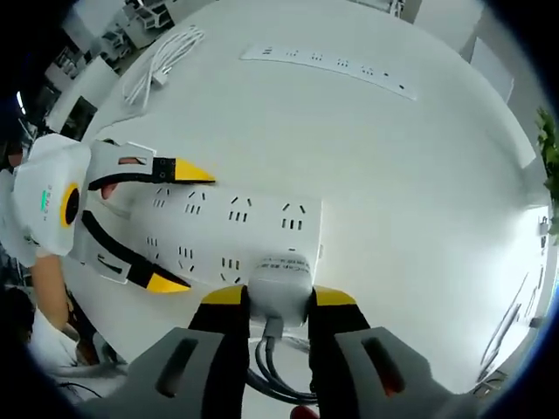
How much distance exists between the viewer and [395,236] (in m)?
0.166

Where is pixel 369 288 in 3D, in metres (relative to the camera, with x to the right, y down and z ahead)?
(0.092, 0.081, 0.160)

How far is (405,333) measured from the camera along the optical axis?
14.4 cm

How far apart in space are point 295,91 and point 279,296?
0.758 feet

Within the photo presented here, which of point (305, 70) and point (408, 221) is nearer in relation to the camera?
point (408, 221)

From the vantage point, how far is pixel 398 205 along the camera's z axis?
17.1cm

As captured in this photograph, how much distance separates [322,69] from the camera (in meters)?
0.210

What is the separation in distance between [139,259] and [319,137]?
0.740 feet

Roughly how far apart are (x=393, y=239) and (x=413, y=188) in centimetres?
6.6

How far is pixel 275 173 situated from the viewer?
0.186 meters

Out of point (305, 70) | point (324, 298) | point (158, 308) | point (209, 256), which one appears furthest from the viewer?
point (305, 70)

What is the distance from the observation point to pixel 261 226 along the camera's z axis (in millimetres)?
150

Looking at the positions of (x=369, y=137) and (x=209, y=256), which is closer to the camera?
(x=209, y=256)

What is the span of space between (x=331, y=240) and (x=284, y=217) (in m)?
0.055

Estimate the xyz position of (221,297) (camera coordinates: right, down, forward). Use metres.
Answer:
(-0.031, 0.048, 0.088)

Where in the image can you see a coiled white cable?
(162, 57)

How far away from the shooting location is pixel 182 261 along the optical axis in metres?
0.152

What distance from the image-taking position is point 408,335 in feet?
0.468
